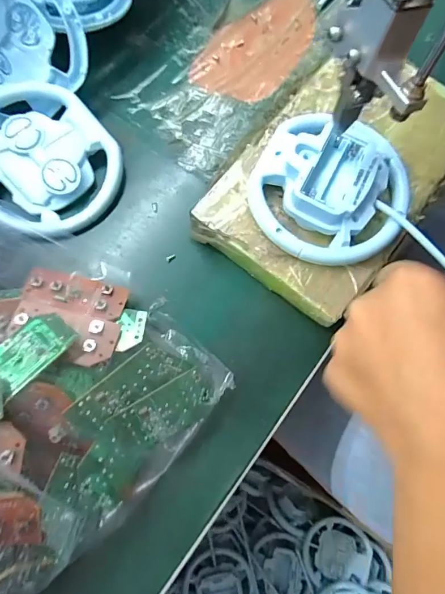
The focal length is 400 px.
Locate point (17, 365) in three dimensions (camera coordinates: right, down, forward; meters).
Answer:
(-0.111, 0.037, 0.217)

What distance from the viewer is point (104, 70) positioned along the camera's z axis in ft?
1.064

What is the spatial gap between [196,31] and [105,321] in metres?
0.264

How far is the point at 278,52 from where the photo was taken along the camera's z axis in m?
0.342

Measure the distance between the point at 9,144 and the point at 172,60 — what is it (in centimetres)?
14.9

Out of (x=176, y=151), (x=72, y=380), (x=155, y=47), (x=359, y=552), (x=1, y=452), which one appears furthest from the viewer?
(x=359, y=552)

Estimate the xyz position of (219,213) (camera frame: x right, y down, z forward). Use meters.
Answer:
(-0.002, -0.055, 0.267)

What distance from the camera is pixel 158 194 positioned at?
296 mm

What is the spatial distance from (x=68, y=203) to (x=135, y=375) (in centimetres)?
13.5

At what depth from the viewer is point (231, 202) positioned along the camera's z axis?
26.9 centimetres

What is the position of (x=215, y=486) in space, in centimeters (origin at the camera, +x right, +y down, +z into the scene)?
(-0.4, 11.4, 23.7)

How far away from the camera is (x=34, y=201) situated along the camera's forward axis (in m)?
0.281

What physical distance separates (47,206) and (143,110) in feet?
0.352

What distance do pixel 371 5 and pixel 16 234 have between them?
0.240m

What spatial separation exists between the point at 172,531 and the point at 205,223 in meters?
0.190

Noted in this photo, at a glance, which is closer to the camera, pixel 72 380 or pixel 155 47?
pixel 72 380

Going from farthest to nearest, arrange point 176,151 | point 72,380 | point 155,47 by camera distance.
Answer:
point 155,47
point 176,151
point 72,380

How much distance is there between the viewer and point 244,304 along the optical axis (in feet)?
0.885

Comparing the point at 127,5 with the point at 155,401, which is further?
the point at 127,5

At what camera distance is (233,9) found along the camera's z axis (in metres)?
0.351

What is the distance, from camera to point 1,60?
0.288 meters

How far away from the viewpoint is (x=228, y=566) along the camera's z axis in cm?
58.0

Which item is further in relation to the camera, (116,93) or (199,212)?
(116,93)
